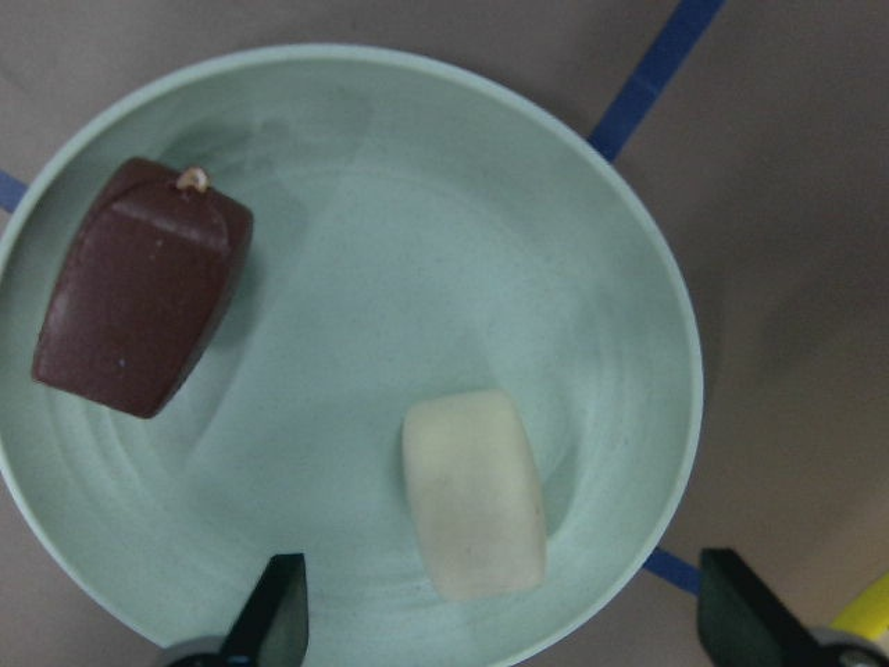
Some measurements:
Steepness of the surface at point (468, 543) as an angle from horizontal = 6 deg
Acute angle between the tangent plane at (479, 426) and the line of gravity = 26 deg
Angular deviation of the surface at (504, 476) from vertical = 55 deg
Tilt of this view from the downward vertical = 20 deg
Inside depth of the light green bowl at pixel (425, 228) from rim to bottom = 2.4 cm
